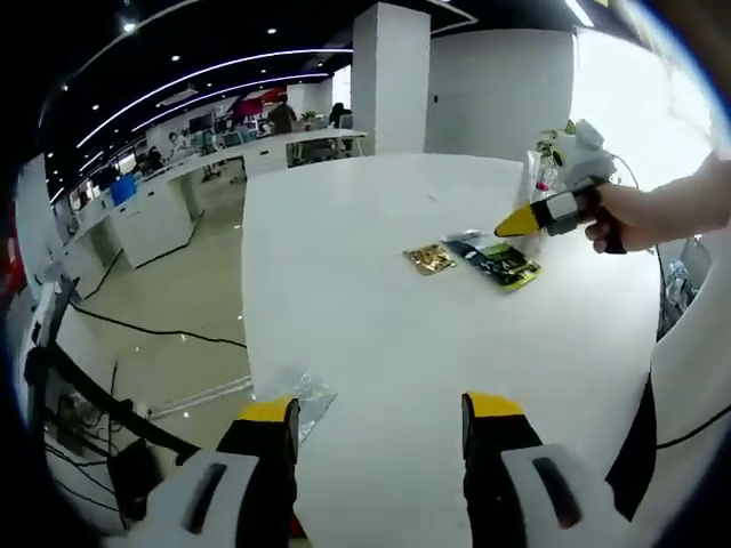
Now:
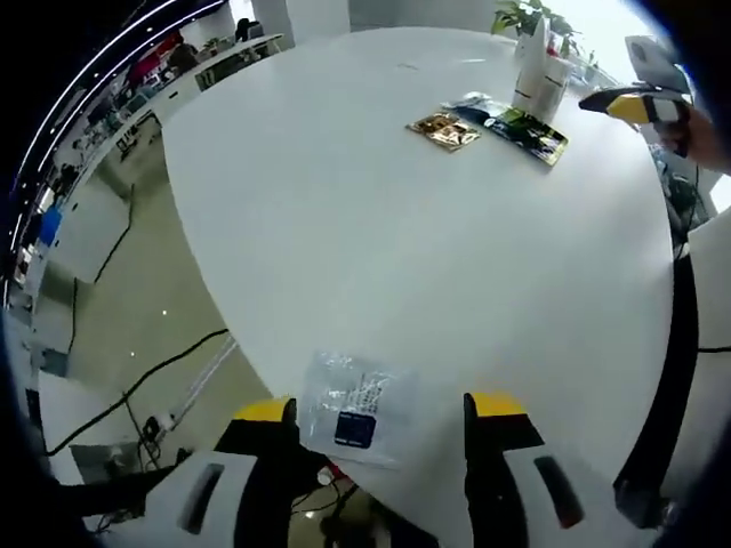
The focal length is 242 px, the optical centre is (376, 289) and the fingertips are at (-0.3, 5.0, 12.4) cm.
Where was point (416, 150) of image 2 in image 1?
[398, 271]
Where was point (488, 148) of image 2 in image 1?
[458, 276]
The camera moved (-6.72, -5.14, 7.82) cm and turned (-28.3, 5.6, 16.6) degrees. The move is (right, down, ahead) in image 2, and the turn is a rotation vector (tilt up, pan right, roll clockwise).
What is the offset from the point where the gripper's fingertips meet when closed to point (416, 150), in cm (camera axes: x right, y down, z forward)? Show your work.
Same point in image 1: (398, 271)
Lens distortion: too large to triangulate
Depth by eye ~ 20.4 cm
Right of the camera ~ 3.9 cm
Down from the camera ~ -13.6 cm
From the fingertips = (right, down, depth) - fingertips = (3.9, -13.6, 20.4) - (-0.3, 5.0, 12.4) = (4.2, -18.6, 8.0) cm
Between the fingers? no
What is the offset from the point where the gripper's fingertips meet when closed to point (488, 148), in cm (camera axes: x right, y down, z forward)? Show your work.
Same point in image 1: (458, 276)
Lens distortion: too large to triangulate
Depth by eye ~ 20.5 cm
Right of the camera ~ 11.9 cm
Down from the camera ~ -15.0 cm
From the fingertips = (right, down, depth) - fingertips = (11.9, -15.0, 20.5) - (-0.3, 5.0, 12.4) = (12.2, -20.0, 8.1) cm
Between the fingers? no
